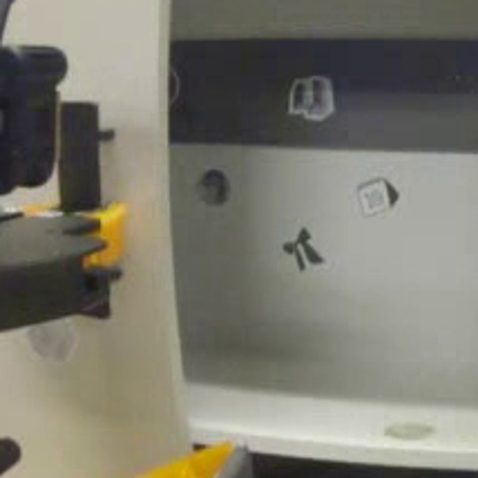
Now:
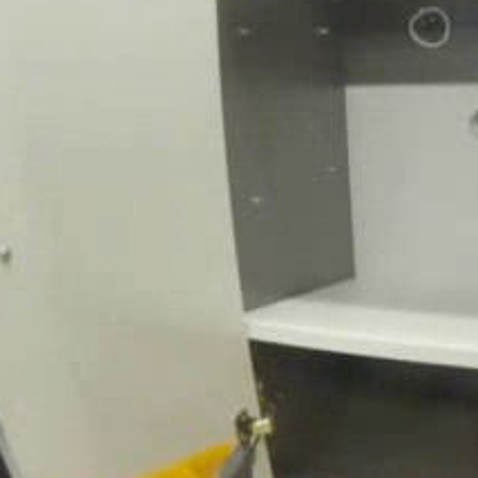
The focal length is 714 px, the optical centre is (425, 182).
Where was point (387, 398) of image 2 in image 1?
hidden
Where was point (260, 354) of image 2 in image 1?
out of view
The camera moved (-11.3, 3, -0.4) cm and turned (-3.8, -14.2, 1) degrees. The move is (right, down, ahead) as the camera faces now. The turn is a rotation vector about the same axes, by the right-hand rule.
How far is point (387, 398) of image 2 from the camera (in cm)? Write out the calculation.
Match in image 1: hidden, so can't triangulate
Depth by eye ≈ 90.9 cm
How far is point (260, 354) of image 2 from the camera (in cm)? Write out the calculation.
Match in image 1: out of view, so can't triangulate
Depth by eye ≈ 66.1 cm
